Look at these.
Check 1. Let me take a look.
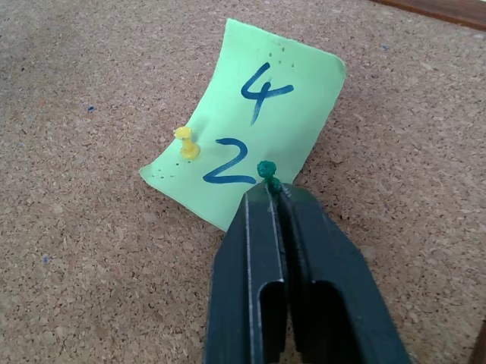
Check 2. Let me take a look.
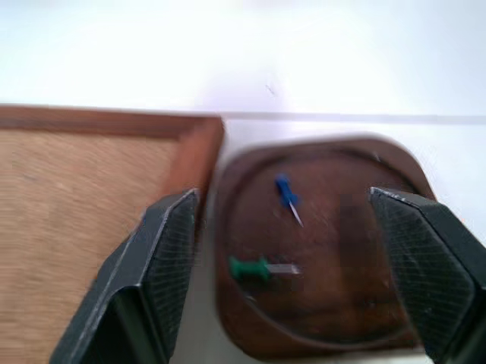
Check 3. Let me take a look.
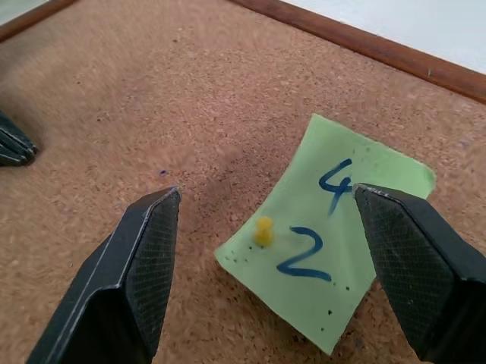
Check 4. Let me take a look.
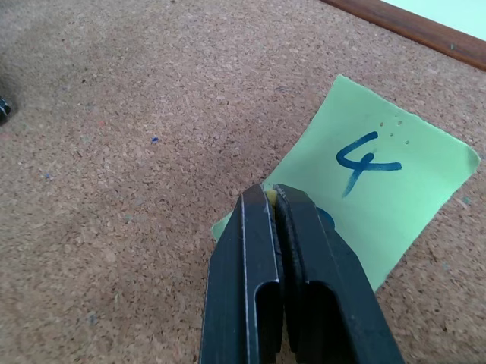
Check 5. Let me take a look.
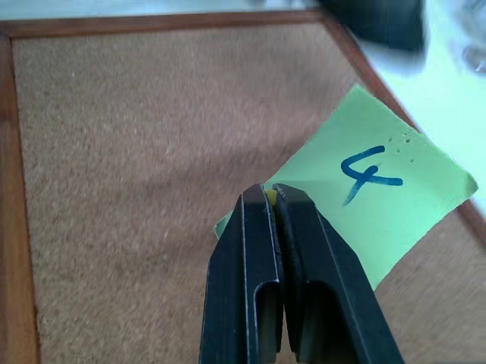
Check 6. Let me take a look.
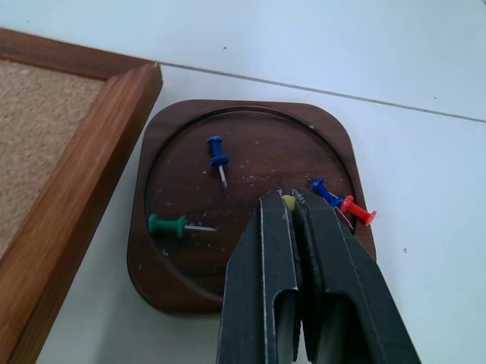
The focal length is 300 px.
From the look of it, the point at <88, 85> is 14.2 centimetres from the camera.
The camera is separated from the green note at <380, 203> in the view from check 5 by 10.4 centimetres.
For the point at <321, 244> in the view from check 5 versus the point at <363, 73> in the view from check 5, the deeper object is the point at <363, 73> in the view from check 5.
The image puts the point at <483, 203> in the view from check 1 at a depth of 9.8 centimetres.
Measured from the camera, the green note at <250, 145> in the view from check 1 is 11.8 centimetres away.
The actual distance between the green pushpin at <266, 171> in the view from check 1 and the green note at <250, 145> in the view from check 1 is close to 2.0 centimetres.
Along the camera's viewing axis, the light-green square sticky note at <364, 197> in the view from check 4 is 10.1 centimetres out.
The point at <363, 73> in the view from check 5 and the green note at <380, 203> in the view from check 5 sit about 20.6 centimetres from each other.
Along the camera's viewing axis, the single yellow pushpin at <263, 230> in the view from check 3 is 11.9 centimetres out.
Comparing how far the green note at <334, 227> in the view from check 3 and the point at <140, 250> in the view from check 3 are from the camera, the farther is the green note at <334, 227> in the view from check 3.
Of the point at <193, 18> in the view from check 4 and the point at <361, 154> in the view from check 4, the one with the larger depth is the point at <193, 18> in the view from check 4.
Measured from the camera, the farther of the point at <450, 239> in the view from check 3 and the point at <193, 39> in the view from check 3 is the point at <193, 39> in the view from check 3.
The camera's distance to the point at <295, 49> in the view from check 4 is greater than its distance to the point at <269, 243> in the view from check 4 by 8.5 centimetres.
